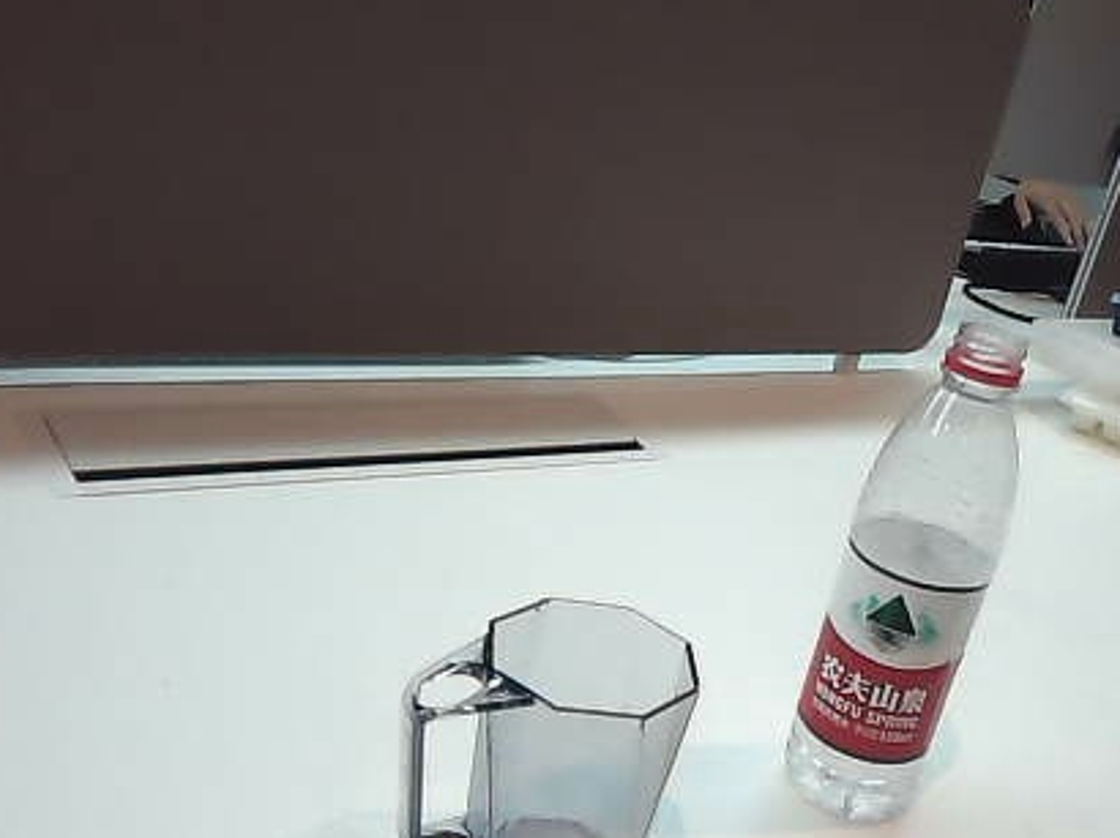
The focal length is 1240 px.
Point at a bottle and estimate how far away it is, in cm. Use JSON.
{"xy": [938, 492], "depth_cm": 49.7}
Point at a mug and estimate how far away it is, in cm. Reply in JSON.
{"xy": [585, 691], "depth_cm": 48.2}
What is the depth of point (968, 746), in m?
0.66
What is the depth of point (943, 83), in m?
1.05
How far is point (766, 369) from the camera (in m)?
1.16
